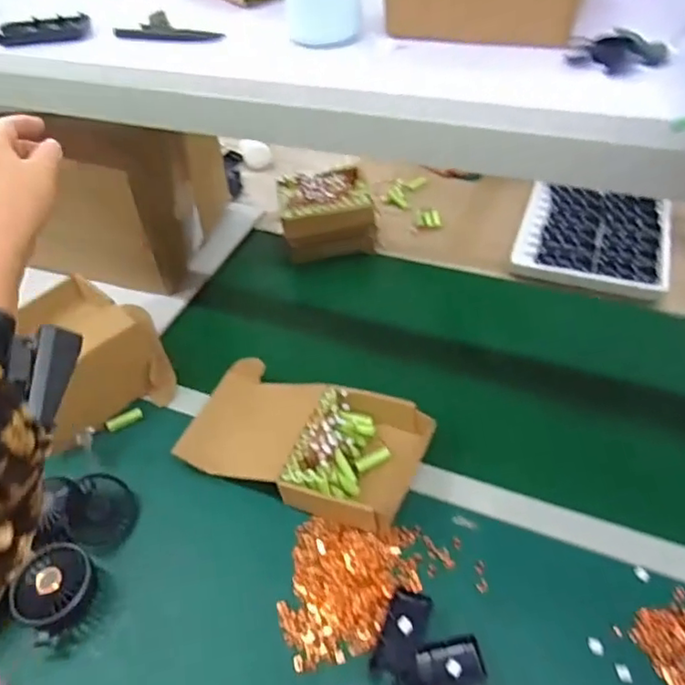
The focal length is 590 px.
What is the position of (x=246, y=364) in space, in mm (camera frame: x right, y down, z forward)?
(-145, 32, 888)

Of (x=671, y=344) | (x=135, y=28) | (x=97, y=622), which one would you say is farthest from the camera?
(x=671, y=344)

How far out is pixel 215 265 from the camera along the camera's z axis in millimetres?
1090

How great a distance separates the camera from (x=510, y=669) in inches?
24.69

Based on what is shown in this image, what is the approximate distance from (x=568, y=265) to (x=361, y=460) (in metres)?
0.502

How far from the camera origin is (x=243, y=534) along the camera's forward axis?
0.741 meters

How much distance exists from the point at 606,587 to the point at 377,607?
0.834 feet

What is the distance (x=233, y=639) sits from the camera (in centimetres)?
66.6

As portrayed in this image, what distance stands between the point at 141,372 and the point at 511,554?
54.8 cm

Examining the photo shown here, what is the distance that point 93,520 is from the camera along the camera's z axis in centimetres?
74.1

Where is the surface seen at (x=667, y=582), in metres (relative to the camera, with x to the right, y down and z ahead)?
(0.357, 0.263, 0.673)

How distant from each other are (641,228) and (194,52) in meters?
0.847

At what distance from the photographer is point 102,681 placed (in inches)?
25.46

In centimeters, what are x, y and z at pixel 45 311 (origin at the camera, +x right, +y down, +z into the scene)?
(-45.7, -4.9, 89.1)

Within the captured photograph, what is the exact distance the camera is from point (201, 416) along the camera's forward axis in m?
0.823

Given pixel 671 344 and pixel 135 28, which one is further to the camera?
pixel 671 344

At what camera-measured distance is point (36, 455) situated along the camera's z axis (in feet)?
1.105

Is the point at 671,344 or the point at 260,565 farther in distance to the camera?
the point at 671,344

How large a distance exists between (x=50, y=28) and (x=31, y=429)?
1.546 ft

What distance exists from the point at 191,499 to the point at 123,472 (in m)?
0.104

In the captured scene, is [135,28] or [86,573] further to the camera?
[86,573]

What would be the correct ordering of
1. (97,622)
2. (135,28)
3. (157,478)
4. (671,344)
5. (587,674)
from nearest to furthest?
(135,28) < (587,674) < (97,622) < (157,478) < (671,344)

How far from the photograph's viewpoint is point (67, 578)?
68.4 cm
